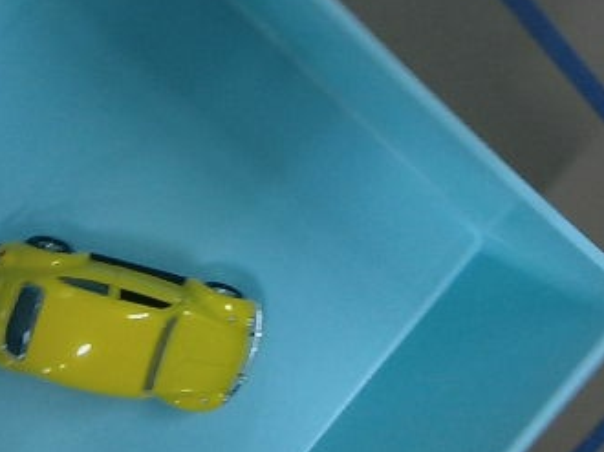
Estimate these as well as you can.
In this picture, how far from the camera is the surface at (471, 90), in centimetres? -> ~37.8cm.
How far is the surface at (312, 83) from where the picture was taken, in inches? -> ~14.0in.
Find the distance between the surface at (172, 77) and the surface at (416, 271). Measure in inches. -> ~5.3in.
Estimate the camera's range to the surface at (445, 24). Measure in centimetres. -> ~37.0cm.
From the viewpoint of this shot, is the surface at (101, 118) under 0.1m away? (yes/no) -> No.
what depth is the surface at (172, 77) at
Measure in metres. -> ~0.344m.
